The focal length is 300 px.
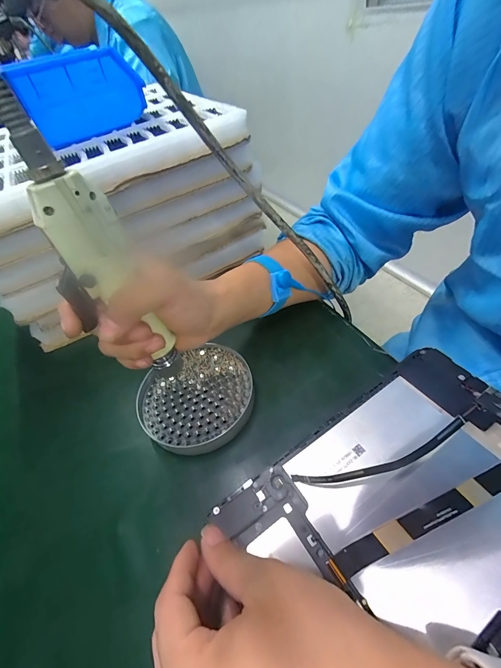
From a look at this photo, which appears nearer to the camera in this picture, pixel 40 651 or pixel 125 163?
pixel 40 651

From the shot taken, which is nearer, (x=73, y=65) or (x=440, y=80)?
(x=440, y=80)

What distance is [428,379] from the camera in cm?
26.3

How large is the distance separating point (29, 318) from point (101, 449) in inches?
6.94

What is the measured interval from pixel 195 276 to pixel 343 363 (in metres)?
0.239

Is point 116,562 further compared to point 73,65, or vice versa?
point 73,65

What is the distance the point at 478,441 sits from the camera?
22.6 centimetres

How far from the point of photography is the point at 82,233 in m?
0.184

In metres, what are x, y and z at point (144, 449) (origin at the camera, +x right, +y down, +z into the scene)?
(-0.100, 0.110, 0.288)

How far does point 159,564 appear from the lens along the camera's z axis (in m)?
0.227

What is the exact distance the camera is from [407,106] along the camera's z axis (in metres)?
0.250

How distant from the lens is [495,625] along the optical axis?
166 millimetres

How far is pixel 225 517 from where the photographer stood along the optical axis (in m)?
0.216

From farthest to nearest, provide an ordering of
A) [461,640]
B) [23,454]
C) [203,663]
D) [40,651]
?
1. [23,454]
2. [40,651]
3. [461,640]
4. [203,663]

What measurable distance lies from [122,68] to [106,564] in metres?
0.478

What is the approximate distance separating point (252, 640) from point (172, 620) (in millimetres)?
43

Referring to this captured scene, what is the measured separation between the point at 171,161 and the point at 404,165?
9.05 inches

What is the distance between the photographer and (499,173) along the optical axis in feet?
0.681

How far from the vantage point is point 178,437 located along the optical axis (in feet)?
0.920

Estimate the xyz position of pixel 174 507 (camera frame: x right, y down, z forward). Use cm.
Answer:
(-6.3, 14.2, 25.0)

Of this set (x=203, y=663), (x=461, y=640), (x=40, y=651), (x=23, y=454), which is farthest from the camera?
(x=23, y=454)

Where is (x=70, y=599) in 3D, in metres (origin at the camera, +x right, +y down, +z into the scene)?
(-0.136, 0.201, 0.231)

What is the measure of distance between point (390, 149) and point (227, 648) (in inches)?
14.30
